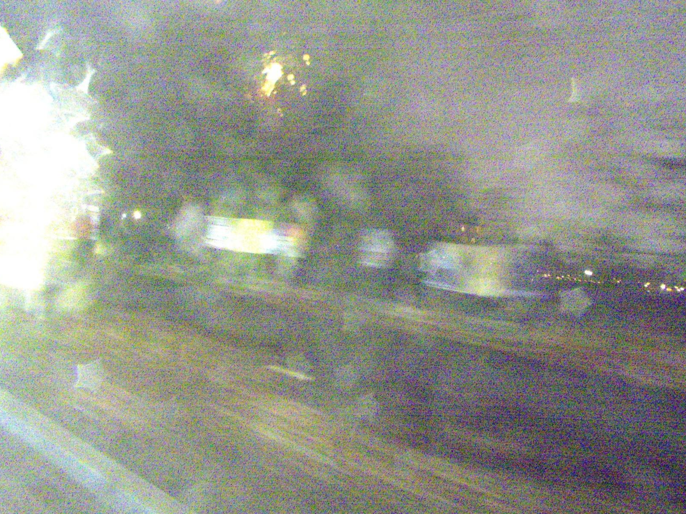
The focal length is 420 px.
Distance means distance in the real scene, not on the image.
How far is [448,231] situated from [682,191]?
4.49 meters

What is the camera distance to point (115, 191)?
14.3 metres

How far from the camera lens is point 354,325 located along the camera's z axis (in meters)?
3.19

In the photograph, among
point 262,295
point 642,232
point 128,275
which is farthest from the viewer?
point 128,275

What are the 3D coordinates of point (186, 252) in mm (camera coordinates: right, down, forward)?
(-4586, -119, 12542)

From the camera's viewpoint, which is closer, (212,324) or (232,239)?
(212,324)

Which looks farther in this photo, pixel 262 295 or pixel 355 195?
pixel 262 295

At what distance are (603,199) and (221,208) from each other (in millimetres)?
10123

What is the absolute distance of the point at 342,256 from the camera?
3.22 meters

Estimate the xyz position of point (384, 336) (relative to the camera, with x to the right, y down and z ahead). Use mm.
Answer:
(731, 1348, 7378)

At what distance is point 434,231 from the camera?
8904 millimetres

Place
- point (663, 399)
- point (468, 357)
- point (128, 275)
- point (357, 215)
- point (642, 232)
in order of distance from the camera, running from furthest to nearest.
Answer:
point (128, 275), point (642, 232), point (468, 357), point (663, 399), point (357, 215)

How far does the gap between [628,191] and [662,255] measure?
119cm

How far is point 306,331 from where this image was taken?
709cm

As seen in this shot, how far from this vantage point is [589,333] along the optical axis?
6871 mm

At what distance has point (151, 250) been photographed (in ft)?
44.3

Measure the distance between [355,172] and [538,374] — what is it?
14.6ft

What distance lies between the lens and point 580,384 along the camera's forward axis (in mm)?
6379

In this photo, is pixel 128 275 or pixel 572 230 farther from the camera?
pixel 128 275

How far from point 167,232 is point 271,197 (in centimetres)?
458

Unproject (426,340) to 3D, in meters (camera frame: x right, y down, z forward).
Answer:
(1.49, 1.44, 7.47)

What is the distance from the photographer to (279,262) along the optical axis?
1055cm

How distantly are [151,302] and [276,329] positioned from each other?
115 inches
